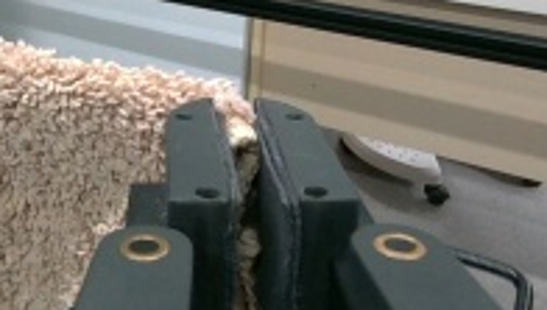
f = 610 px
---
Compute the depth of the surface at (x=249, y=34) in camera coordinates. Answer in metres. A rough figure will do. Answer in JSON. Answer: {"answer_m": 1.4}
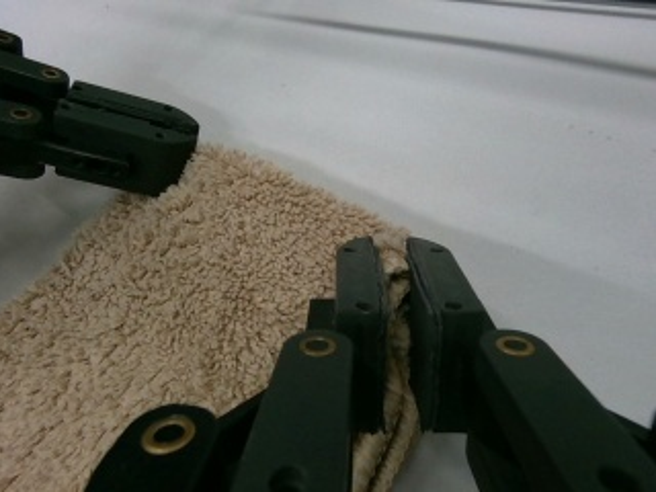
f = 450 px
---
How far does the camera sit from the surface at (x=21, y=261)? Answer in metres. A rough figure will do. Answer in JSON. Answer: {"answer_m": 0.2}
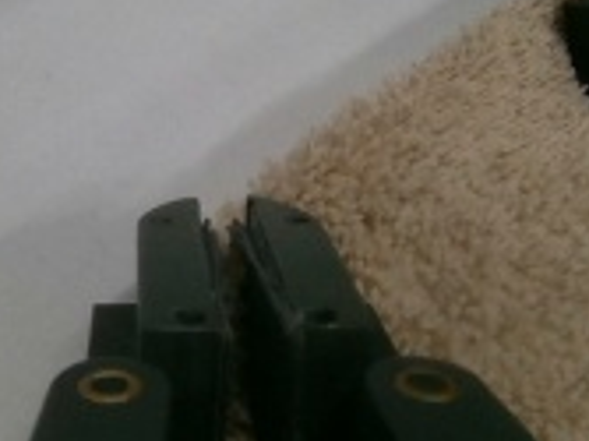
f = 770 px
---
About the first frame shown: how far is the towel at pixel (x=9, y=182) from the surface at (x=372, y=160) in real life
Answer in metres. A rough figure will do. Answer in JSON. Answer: {"answer_m": 1.8}
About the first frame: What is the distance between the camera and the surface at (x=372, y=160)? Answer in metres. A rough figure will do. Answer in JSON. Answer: {"answer_m": 1.9}
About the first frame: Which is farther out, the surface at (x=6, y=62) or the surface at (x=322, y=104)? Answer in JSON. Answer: {"answer": "surface at (x=322, y=104)"}
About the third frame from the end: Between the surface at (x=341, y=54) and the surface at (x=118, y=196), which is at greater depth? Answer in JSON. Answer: {"answer": "surface at (x=341, y=54)"}
